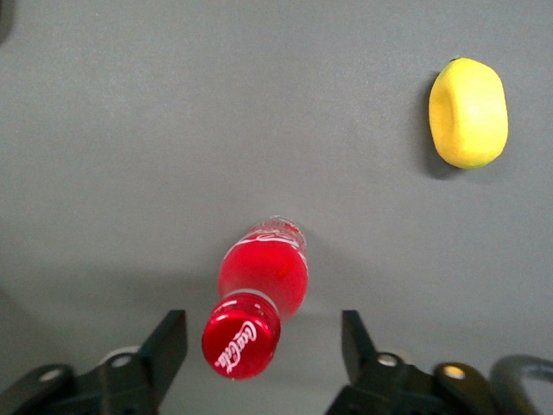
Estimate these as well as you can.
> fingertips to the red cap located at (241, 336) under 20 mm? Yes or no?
No
